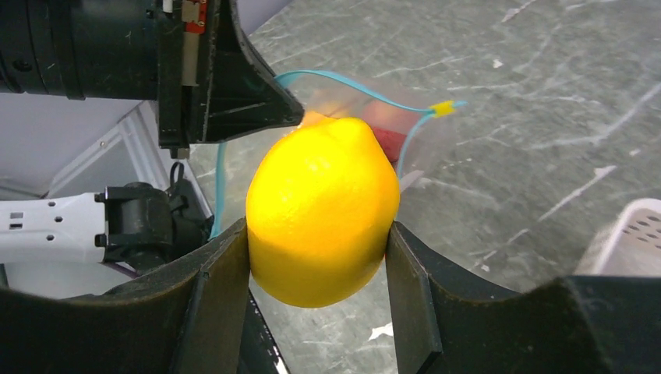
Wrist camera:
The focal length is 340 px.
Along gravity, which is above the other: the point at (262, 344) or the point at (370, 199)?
point at (370, 199)
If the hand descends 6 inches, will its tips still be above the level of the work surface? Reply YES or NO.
YES
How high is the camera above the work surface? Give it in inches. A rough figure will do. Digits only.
16
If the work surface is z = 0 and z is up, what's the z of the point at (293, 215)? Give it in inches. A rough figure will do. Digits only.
12
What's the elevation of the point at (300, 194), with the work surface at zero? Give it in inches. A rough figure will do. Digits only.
12
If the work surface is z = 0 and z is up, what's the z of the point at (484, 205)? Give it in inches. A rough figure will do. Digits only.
0
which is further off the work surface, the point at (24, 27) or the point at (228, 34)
point at (24, 27)
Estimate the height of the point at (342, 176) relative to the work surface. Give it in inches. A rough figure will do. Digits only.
12
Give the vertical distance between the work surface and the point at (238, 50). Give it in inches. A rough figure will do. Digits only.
11
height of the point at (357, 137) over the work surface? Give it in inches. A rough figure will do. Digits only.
12
